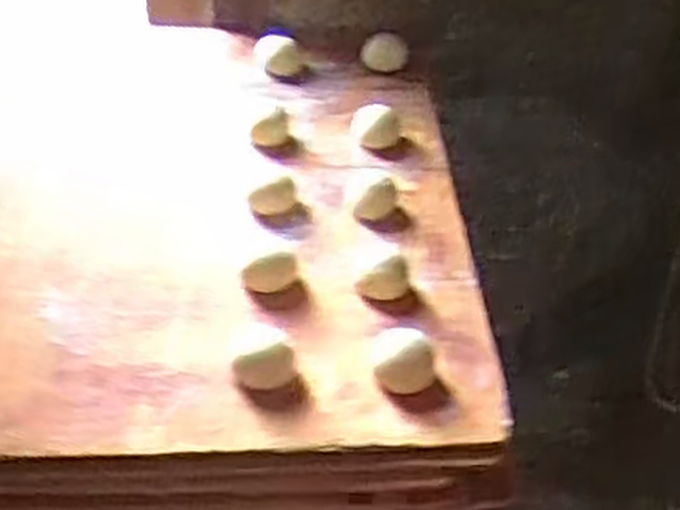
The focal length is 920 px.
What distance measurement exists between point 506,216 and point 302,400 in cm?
53.0

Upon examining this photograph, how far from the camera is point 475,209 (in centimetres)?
91.6

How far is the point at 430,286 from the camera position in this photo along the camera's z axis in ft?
1.726

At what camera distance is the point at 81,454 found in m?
0.428

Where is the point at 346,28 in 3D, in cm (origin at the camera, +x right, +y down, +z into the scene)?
(0.5, -19.5, 79.5)

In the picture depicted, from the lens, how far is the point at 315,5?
0.751m

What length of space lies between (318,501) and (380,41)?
393 millimetres

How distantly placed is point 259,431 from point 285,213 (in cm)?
17.7

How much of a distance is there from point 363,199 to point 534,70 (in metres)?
0.319

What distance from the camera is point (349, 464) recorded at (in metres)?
0.438

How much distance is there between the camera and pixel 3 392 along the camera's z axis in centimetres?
44.8

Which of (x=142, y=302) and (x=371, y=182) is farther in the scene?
(x=371, y=182)

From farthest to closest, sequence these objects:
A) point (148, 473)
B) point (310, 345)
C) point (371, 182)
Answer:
point (371, 182), point (310, 345), point (148, 473)

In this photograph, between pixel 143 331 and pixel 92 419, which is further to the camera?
pixel 143 331

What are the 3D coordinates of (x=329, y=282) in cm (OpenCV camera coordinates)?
(-0.6, 1.5, 52.2)

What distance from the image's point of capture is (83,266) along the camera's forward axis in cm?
52.6

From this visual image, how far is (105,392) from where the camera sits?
17.92 inches

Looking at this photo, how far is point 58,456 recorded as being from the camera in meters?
0.426

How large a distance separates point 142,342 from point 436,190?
0.738 feet

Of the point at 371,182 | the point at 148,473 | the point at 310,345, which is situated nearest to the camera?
the point at 148,473

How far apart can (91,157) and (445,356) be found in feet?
1.602

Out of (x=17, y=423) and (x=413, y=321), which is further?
(x=413, y=321)

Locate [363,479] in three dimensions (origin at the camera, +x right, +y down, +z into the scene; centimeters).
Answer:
(1.1, 10.7, 43.9)
